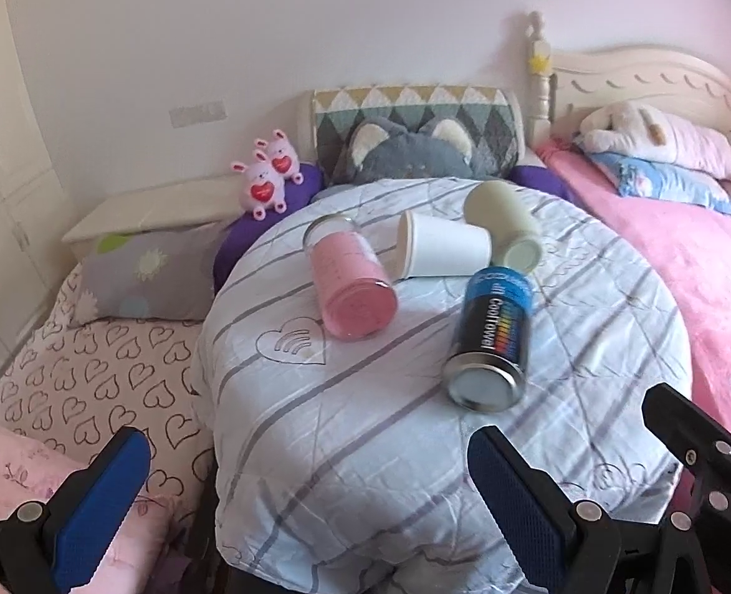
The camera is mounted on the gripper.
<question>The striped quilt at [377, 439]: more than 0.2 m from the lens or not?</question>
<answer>Yes.</answer>
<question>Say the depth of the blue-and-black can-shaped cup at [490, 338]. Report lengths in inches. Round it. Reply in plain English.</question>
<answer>From the lens, the blue-and-black can-shaped cup at [490, 338] is about 10 in away.</answer>
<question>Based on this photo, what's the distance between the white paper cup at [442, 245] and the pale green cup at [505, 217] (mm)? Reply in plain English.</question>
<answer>The segment joining the white paper cup at [442, 245] and the pale green cup at [505, 217] has a length of 87 mm.</answer>
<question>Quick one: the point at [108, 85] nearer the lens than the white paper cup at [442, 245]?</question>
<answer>No.</answer>
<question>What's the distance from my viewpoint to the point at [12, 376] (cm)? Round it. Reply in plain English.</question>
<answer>The point at [12, 376] lies at roughly 87 cm from the camera.</answer>
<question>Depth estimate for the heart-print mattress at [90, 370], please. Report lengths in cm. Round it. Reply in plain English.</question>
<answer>Seen from the camera, the heart-print mattress at [90, 370] lies at a depth of 89 cm.</answer>
